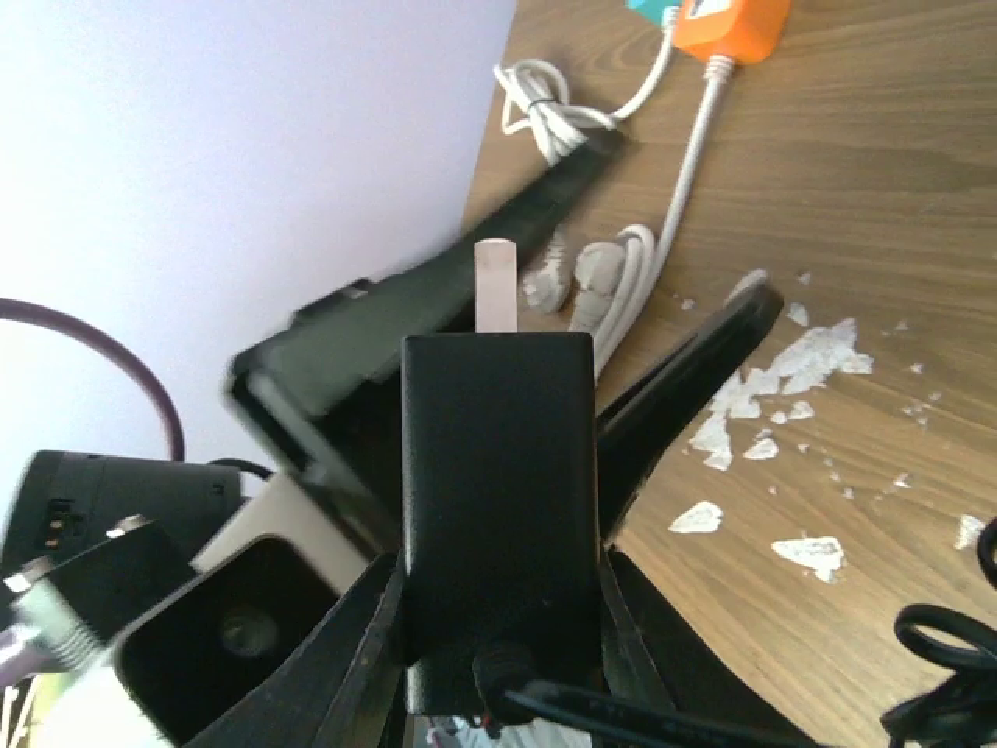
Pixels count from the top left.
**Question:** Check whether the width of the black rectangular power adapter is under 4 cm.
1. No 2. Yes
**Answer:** 2

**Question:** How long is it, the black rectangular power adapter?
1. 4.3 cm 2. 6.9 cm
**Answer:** 1

